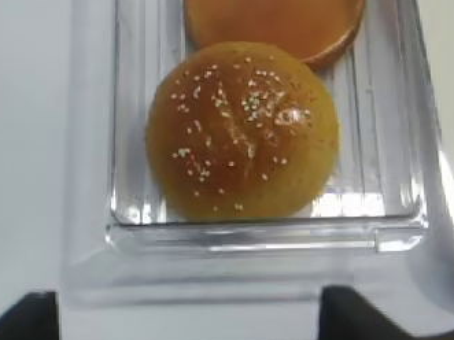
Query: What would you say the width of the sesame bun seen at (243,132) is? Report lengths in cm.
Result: 8.9 centimetres
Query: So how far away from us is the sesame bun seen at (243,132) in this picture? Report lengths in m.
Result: 0.302 metres
